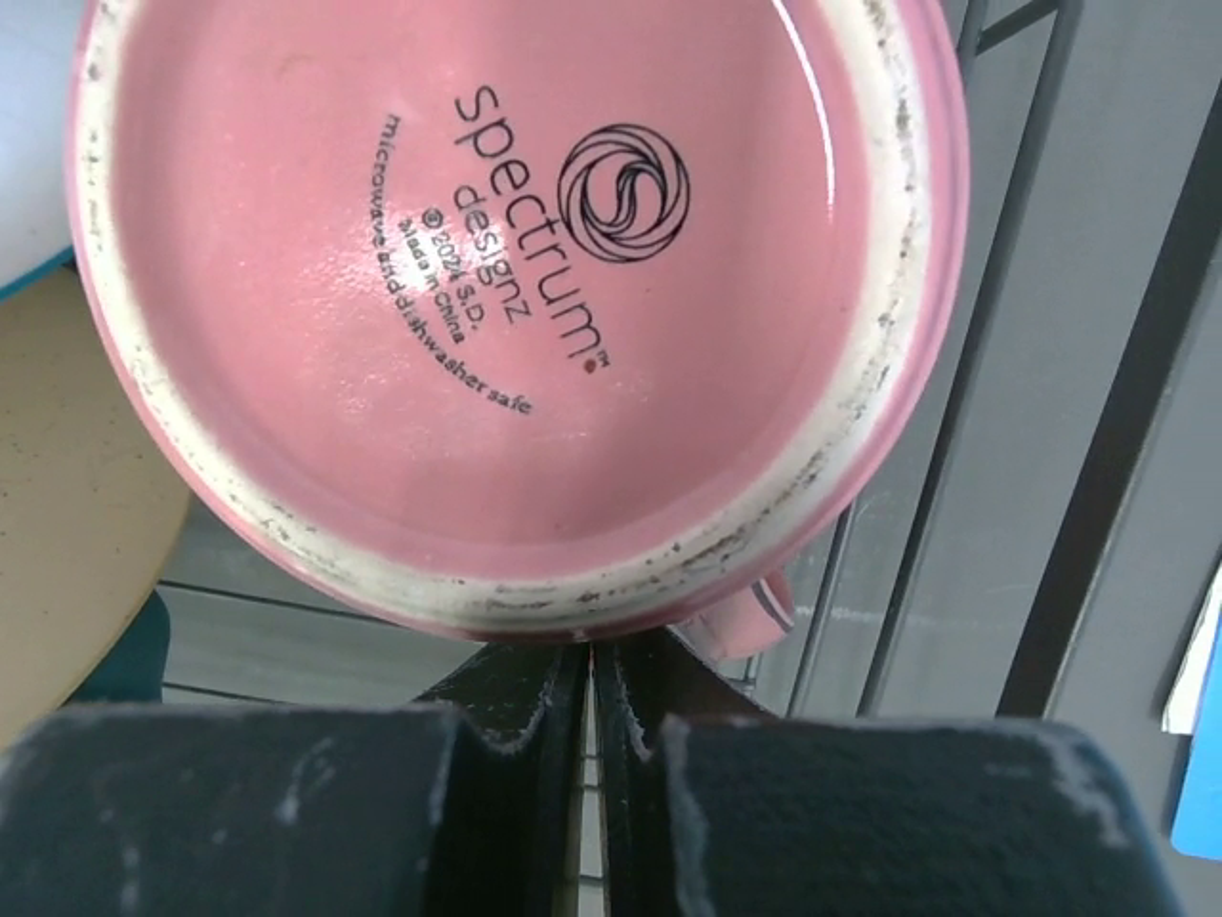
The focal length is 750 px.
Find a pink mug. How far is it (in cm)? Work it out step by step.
Position in the image: (527, 314)
Edge pixels: (100, 326), (944, 326)
Apparent span = 944 - 100 = 844 px
Physical span: about 8.1 cm
Depth = focal length * physical span / apparent span = 750 * 8.1 / 844 = 7.2 cm
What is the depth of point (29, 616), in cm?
10.9
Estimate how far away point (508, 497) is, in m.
0.077
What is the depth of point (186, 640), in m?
0.229
